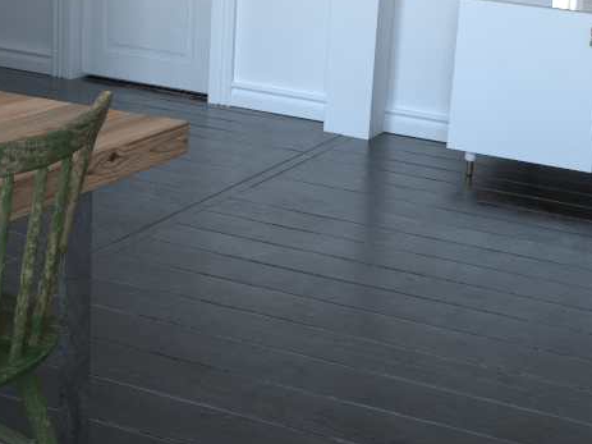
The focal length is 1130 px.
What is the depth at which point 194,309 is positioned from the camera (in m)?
3.16

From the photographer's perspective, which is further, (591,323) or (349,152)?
(349,152)

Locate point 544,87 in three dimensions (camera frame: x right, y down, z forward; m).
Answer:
(0.96, -0.52, 4.26)

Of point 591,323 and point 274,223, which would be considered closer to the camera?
point 591,323

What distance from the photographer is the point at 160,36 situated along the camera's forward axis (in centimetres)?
570

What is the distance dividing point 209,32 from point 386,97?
100 cm

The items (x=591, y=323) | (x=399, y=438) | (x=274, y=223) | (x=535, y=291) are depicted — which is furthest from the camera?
(x=274, y=223)

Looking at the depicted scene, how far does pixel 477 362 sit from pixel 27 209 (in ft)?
4.76

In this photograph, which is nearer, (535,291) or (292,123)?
(535,291)

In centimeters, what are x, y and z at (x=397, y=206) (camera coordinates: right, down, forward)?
(37, -6, 413)

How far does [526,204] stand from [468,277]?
0.87 metres

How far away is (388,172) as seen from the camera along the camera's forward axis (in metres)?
4.57

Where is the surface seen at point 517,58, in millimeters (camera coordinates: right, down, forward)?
(855, -633, 4276)

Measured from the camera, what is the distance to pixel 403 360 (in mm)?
2898

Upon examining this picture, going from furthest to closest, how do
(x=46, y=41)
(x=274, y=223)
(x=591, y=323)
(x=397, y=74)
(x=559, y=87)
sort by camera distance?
1. (x=46, y=41)
2. (x=397, y=74)
3. (x=559, y=87)
4. (x=274, y=223)
5. (x=591, y=323)

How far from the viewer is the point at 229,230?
3789mm

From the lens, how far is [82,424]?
7.70 ft

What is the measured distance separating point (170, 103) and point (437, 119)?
4.37 feet

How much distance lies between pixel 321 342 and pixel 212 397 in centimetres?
41

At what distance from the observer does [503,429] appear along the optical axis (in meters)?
2.57

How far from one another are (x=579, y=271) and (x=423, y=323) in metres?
0.72

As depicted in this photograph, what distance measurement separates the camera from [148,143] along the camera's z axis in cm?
208

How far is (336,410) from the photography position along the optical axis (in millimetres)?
2633
